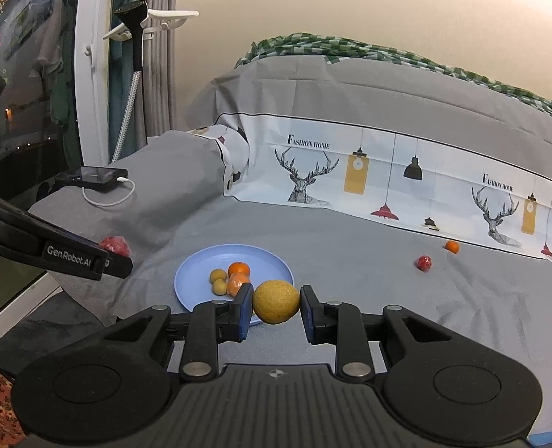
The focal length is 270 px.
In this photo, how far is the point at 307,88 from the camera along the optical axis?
743 mm

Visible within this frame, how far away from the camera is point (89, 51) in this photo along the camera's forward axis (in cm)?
78.3

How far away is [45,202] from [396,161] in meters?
0.844

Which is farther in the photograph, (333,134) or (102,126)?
(102,126)

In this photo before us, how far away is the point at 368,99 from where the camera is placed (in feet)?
2.288

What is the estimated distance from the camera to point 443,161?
666mm

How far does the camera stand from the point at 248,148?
31.91 inches

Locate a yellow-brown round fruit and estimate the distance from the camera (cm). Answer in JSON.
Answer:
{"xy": [276, 301], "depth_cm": 12.4}

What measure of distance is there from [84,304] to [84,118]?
3.389ft

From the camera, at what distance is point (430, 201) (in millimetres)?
696

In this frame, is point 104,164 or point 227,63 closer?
point 227,63

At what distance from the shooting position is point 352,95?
0.708 meters

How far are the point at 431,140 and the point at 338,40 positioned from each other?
17.62 inches

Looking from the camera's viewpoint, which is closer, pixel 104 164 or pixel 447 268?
pixel 447 268

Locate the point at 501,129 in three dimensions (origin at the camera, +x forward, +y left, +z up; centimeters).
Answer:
(57.4, -68.6, 29.3)

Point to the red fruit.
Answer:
(115,245)

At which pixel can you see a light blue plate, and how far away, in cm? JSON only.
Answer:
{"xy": [193, 274], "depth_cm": 45.9}

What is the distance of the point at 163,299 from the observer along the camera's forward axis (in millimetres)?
406

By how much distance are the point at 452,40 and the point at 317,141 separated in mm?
663

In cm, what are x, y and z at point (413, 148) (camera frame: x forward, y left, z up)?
(68.8, -39.4, 21.7)
